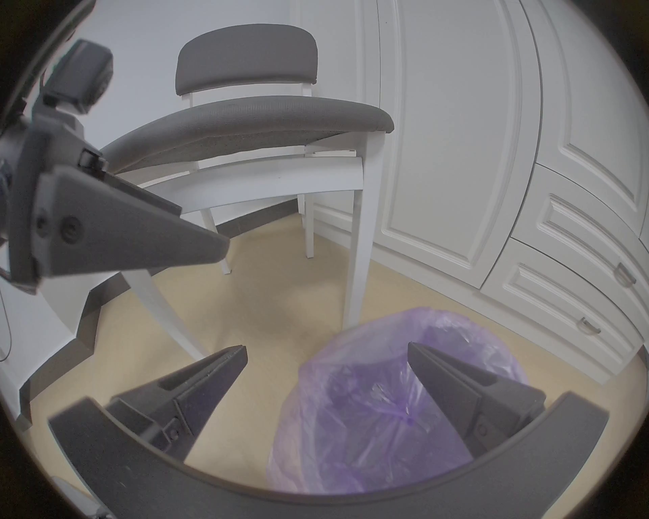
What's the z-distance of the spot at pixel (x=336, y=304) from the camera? Approximately 19.4 in.
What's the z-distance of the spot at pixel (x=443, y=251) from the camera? Approximately 17.7 in.
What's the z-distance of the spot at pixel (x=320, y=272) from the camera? Approximately 24.1 in.
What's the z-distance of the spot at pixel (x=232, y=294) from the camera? Approximately 20.6 in.
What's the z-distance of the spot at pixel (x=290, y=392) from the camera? Approximately 11.9 in.
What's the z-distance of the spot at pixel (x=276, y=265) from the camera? Approximately 25.4 in.
